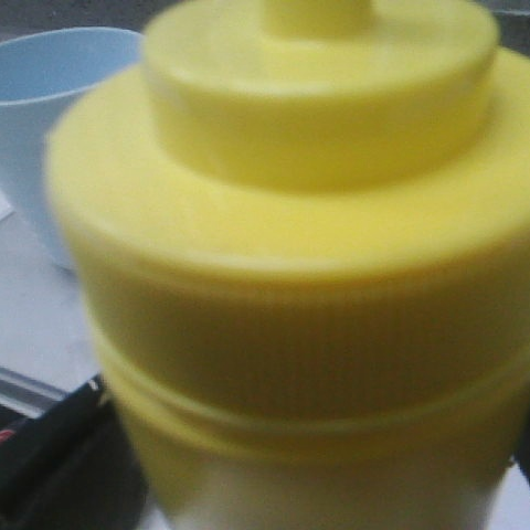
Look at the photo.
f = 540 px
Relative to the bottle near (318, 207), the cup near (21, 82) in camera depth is farther.
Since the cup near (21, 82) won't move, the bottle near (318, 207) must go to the left in the image to meet it.
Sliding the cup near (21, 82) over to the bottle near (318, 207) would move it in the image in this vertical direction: down.
